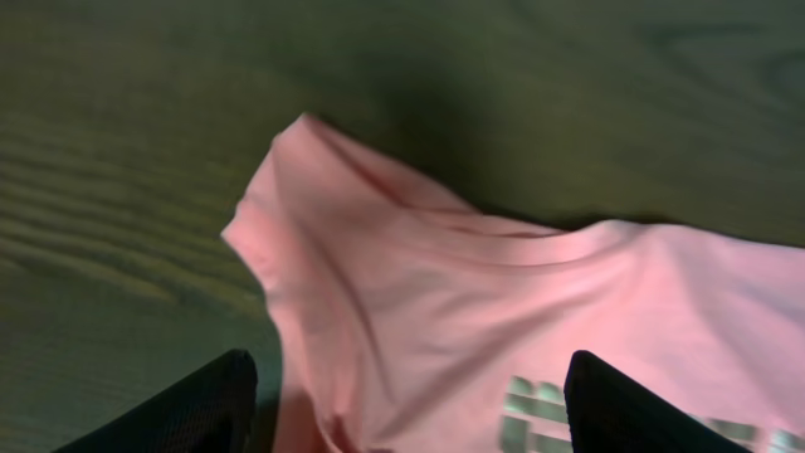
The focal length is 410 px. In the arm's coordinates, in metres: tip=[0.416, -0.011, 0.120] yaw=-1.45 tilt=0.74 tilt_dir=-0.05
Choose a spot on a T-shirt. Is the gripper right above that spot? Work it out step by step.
T-shirt: pixel (437, 301)
Where the gripper would land: (367, 355)
Gap right in the picture ≈ 0.038 m
Gap up in the picture ≈ 0.029 m
Picture right, in the arm's axes = (cos(yaw), sin(yaw)) = (cos(-1.45), sin(-1.45)) = (0.121, -0.993)
Picture up, in the arm's axes = (-sin(yaw), cos(yaw)) = (0.993, 0.121)
Move = gap right × picture right + gap up × picture up = 0.038 × (0.121, -0.993) + 0.029 × (0.993, 0.121) = (0.033, -0.034) m
Goal = tip + move = (0.416, -0.011) + (0.033, -0.034) = (0.449, -0.045) m
Length of the move = √(0.033² + (-0.034)²) = 0.047 m
Lined up (within 0.02 m)? 0.047 ≥ 0.02, so no
